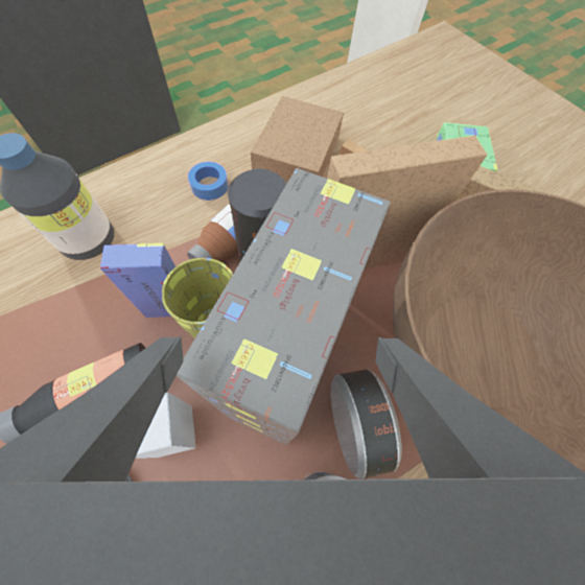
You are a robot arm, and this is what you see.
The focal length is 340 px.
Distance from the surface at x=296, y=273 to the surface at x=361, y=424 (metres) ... 0.141 meters
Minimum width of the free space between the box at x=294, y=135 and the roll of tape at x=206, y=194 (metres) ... 0.034 meters
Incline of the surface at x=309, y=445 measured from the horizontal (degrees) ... 0°
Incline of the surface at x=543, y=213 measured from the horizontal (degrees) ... 86°
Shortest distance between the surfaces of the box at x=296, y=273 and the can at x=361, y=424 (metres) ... 0.016 meters
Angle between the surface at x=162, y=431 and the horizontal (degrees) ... 0°
